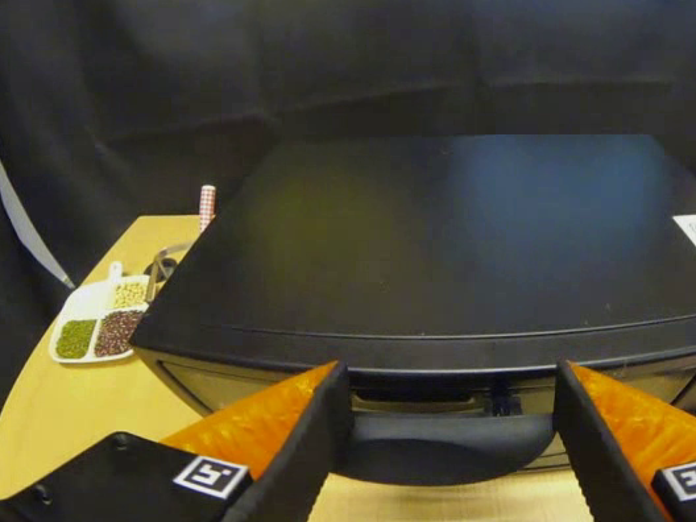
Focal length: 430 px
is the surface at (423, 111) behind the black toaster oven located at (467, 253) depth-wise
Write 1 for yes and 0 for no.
1
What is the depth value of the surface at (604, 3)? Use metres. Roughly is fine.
Estimated at 0.37 m.
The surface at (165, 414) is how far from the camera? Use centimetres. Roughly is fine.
About 35 cm.
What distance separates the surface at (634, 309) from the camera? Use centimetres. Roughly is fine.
Roughly 14 cm from the viewpoint.
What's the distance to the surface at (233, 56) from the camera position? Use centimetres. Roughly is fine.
It's 50 cm away.
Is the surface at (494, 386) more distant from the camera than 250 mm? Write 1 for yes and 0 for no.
0
